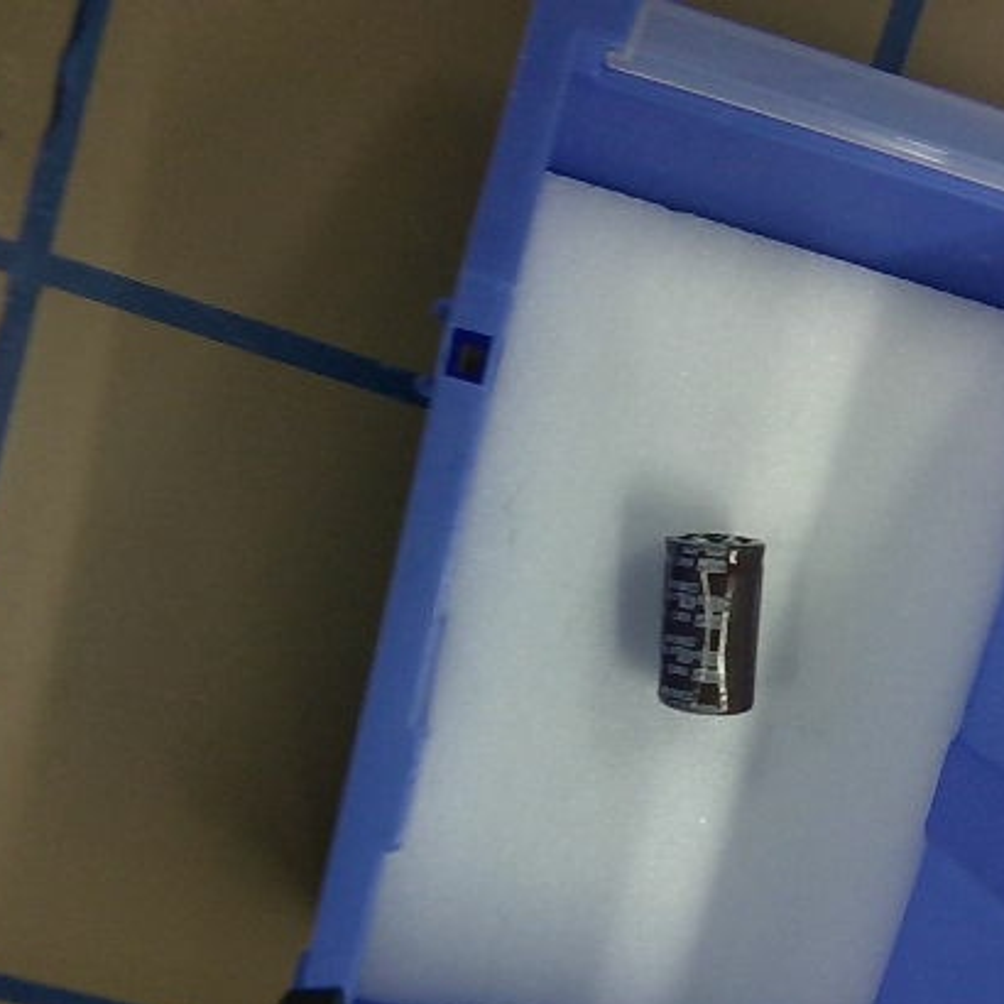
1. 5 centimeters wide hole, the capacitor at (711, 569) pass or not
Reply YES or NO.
YES.
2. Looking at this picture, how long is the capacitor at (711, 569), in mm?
~55 millimeters.
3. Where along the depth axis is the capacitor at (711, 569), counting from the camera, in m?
~0.339 meters.
